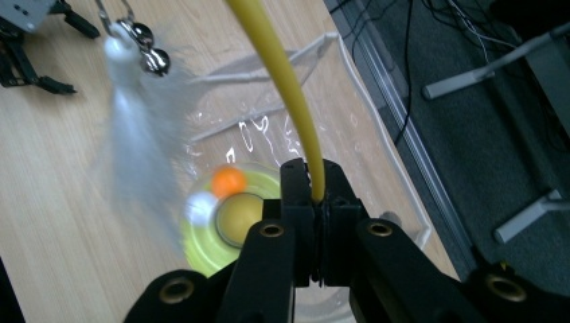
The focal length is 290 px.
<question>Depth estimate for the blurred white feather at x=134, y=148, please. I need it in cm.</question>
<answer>42.3 cm</answer>
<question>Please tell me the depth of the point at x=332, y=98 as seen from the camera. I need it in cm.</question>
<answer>53.8 cm</answer>
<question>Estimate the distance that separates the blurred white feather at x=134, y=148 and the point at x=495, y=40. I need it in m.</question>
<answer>2.091 m</answer>
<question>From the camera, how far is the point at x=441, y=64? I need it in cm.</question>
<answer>159.7 cm</answer>
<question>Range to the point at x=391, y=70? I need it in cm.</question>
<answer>149.7 cm</answer>
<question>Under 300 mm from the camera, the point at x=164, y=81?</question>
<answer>nope</answer>
